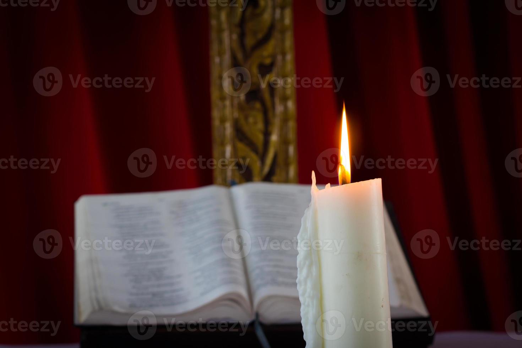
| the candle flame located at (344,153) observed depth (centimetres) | 41.2 |
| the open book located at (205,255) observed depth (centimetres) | 67.4 |
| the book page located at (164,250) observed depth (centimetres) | 68.4 |
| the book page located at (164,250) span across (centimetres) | 14.7 |
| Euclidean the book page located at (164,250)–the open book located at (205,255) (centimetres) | 3.9 |
